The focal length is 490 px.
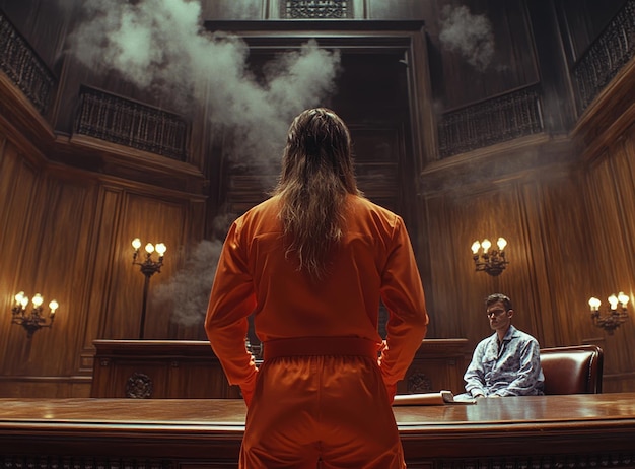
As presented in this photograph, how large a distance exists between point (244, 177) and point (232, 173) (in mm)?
220

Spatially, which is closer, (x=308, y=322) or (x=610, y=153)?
(x=308, y=322)

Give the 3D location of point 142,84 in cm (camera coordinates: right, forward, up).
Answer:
(-275, 768, 235)

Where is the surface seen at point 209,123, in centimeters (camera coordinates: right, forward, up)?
(-173, 782, 178)

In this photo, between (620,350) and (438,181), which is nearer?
(620,350)

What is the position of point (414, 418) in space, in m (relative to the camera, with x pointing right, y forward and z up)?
(0.31, 1.57, -0.59)

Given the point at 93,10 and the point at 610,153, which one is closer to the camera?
the point at 610,153

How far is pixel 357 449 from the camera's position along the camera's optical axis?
3.51 ft

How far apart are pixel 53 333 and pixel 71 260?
934 mm

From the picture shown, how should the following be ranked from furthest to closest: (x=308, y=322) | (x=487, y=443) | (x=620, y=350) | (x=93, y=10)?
(x=93, y=10) → (x=620, y=350) → (x=487, y=443) → (x=308, y=322)

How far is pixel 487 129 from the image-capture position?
7.21m

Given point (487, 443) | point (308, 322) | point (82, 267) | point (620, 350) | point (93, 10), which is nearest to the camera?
point (308, 322)

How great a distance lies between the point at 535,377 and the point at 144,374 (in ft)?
10.6

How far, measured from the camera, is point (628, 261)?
17.3 feet

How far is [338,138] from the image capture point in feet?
4.44

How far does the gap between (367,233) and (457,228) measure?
5950 millimetres

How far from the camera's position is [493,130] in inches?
281

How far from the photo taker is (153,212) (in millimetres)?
7043

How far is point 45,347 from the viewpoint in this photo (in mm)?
5895

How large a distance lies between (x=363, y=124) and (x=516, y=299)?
156 inches

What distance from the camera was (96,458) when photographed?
1.41m

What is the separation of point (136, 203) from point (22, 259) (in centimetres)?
162

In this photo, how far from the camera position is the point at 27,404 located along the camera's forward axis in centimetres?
208
